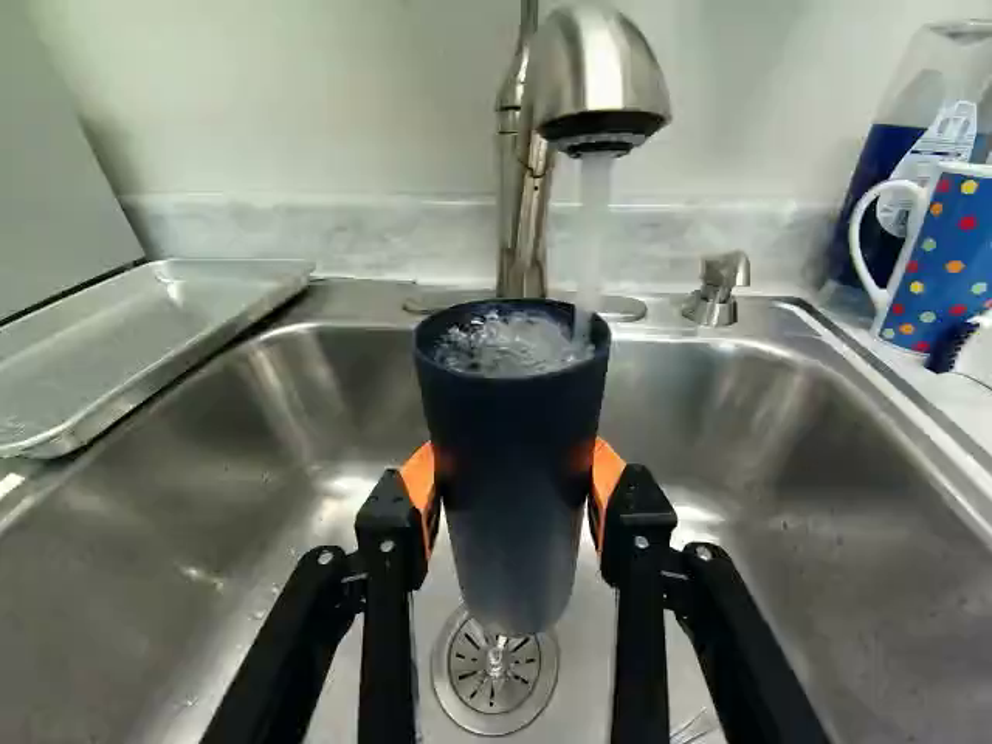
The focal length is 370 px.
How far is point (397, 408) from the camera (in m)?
0.420
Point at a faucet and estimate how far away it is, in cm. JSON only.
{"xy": [597, 84], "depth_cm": 12.7}
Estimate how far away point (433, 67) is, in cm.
37.0
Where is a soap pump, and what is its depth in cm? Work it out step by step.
Location: (715, 292)
Edge pixels: (704, 326), (730, 253)
Span in pixels = sqrt((730 - 704)^2 + (326 - 253)^2) = 77 px
Actual span: about 6.8 cm
Distance from the camera = focal length * actual span / span in pixels = 370 * 6.8 / 77 = 32.7 cm
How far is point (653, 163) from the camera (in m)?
0.394
